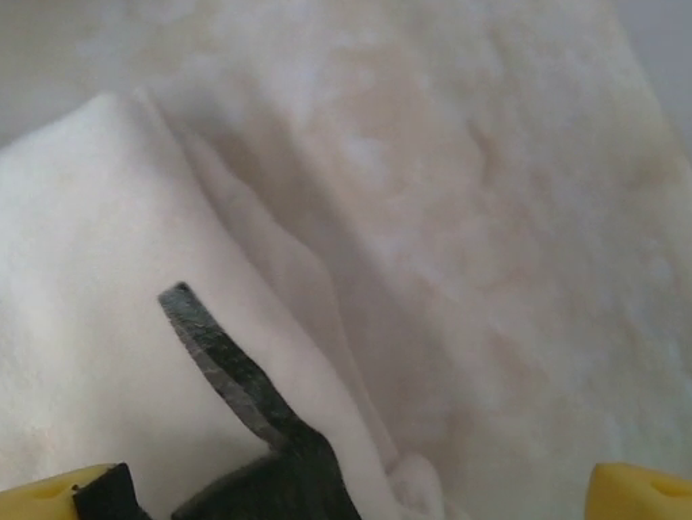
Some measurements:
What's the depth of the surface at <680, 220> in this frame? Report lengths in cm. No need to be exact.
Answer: Its depth is about 25cm.
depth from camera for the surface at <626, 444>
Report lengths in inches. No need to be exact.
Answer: About 8in from the camera.
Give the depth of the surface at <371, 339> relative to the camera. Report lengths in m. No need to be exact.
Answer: It's 0.18m away.
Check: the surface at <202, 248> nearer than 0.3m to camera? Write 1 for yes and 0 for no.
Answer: 1
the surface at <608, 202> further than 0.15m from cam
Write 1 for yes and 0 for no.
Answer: 1
